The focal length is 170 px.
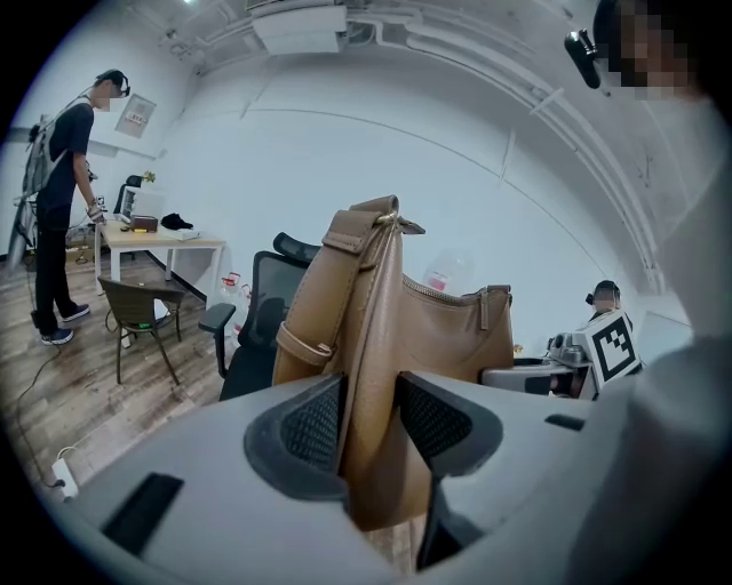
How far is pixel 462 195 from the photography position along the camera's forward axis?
1.132 meters

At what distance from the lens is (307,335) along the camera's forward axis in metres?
0.102

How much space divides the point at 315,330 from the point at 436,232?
131.0cm

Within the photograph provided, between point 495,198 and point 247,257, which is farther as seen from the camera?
point 247,257

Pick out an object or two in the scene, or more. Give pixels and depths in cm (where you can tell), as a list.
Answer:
- bag [423, 331]
- chair [257, 307]: 86.3 cm

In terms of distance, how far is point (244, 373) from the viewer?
0.641 m

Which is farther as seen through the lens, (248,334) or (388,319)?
(248,334)

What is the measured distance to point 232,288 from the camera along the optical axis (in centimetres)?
120.2

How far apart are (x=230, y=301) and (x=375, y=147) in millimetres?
1673

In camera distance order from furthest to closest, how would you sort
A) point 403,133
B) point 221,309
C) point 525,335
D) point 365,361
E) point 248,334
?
point 525,335, point 403,133, point 248,334, point 221,309, point 365,361

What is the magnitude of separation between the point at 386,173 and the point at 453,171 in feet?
1.753

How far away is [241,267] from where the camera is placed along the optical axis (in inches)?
52.53

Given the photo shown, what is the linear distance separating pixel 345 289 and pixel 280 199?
153.7cm

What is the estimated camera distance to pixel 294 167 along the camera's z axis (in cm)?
118.4

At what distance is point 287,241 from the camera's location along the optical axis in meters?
0.967

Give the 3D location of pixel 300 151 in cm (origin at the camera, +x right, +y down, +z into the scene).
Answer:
(-56.8, -118.9, 115.7)

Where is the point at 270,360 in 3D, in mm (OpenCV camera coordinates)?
(-511, 360, 802)

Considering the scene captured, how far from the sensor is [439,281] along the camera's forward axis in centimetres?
105.8
